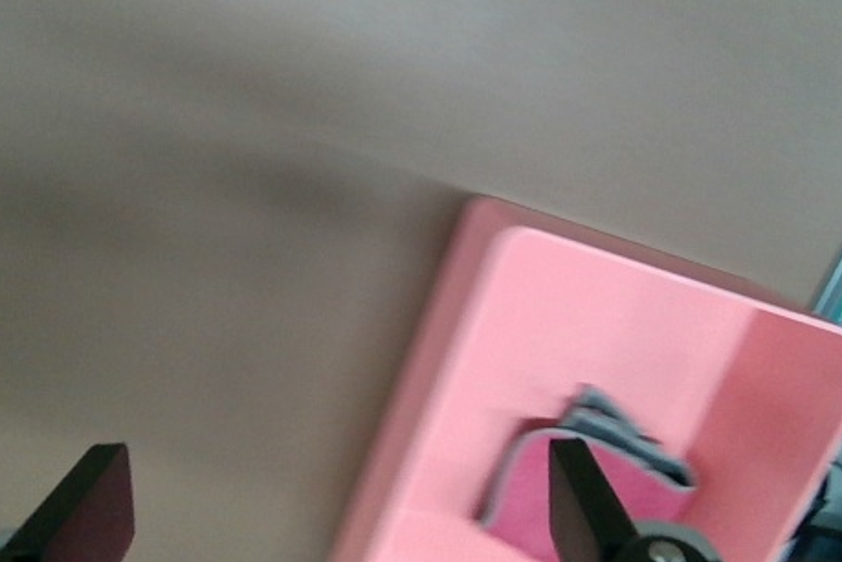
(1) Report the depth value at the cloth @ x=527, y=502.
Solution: 50.5 cm.
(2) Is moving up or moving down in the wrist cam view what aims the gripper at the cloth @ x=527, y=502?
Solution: Down.
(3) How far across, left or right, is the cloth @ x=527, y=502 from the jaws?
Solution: Right: 11.2 cm.
